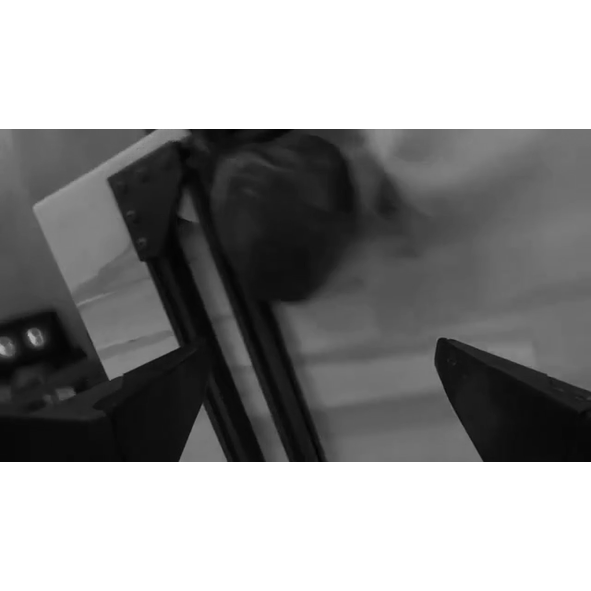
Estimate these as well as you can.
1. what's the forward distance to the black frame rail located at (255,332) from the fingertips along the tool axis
9.3 cm.
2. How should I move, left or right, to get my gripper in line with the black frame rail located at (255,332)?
Left.
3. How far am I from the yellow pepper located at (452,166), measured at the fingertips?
8.5 cm.
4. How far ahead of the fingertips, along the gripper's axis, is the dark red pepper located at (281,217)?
4.7 cm.
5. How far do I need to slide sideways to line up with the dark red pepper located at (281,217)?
Left: 1.8 cm.
